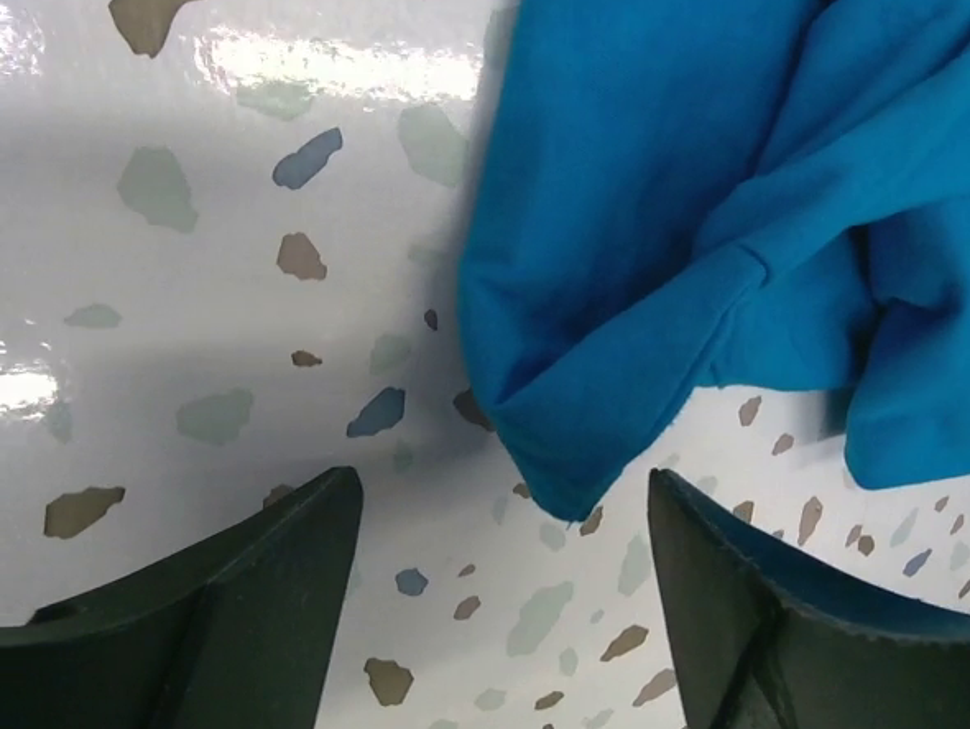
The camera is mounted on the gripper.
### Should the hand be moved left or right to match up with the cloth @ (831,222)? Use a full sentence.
The lateral correction needed for the cloth @ (831,222) is to the right.

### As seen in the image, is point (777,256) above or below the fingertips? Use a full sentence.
In the image, point (777,256) is above the fingertips.

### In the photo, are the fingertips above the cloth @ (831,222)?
No.

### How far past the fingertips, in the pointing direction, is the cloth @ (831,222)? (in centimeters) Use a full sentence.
Projected onto the approach axis, the distance from the fingertips to the cloth @ (831,222) comes to 3.7 cm.

